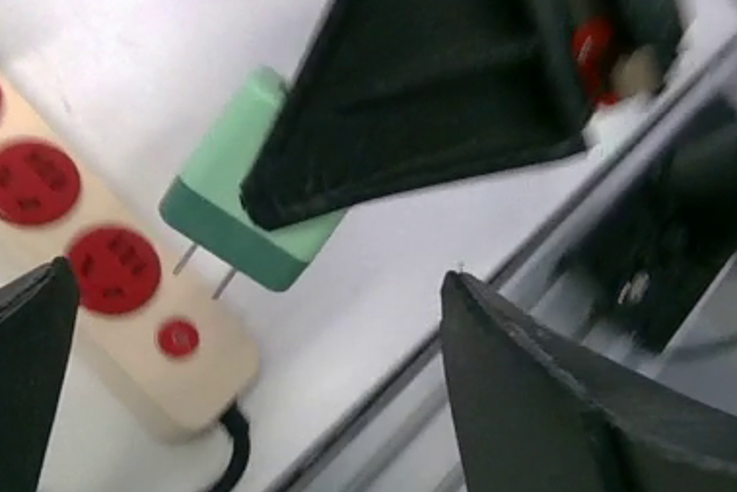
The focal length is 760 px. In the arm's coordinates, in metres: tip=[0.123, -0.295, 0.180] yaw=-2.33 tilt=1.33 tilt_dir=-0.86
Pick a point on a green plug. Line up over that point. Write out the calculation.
Green plug: pixel (201, 205)
Spot straight below the gripper: (114, 407)
Offset right in the image ~ -0.005 m (as if seen from straight overhead; perspective puts the point's pixel right of the landing spot)
Offset up in the image ~ 0.030 m
Image right, in the arm's axes = (cos(yaw), sin(yaw)) = (cos(-2.33), sin(-2.33)) = (-0.688, -0.725)
Image up, in the arm's axes = (-sin(yaw), cos(yaw)) = (0.725, -0.688)
Move = offset right * image right + offset up * image up = -0.005 * (-0.688, -0.725) + 0.030 * (0.725, -0.688) = (0.025, -0.017) m
Goal = tip + move = (0.123, -0.295) + (0.025, -0.017) = (0.148, -0.312) m
Length of the move = sqrt(0.025**2 + (-0.017)**2) = 0.030 m
Lined up before the move (within 0.02 m)? 0.030 >= 0.02, so no
